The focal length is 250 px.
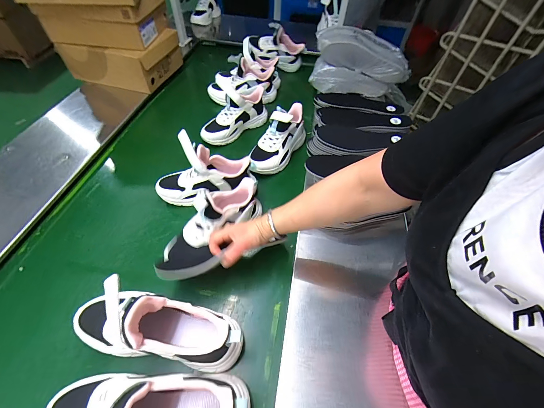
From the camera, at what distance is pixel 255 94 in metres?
0.790

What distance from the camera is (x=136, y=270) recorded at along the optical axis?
1.651 feet

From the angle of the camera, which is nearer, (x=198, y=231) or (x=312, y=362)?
(x=312, y=362)

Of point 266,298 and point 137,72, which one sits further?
point 137,72

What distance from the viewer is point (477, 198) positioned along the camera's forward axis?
0.203m

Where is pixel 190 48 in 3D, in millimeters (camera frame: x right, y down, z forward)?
(-373, -713, 1162)

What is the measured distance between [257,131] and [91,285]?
59.0 cm

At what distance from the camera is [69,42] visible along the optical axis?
0.800m

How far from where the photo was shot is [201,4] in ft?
4.263

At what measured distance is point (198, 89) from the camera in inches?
35.67

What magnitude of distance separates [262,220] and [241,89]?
577 millimetres

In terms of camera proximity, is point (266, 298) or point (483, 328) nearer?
point (483, 328)

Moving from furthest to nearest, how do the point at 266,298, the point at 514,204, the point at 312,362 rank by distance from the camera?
1. the point at 266,298
2. the point at 312,362
3. the point at 514,204

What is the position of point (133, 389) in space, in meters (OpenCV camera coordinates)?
(-0.157, 0.211, 0.289)

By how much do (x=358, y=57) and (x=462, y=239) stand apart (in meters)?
0.788

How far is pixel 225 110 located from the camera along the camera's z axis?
73.2 cm

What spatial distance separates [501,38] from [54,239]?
183.4cm

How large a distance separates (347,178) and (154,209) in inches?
17.52

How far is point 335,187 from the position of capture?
377 mm

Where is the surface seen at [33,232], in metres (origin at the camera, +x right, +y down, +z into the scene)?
(-0.516, 0.062, 0.550)

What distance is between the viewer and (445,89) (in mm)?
1367

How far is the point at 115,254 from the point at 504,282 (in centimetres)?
59.5

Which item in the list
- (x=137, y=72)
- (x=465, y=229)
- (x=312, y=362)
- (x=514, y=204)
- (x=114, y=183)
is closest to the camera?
(x=514, y=204)
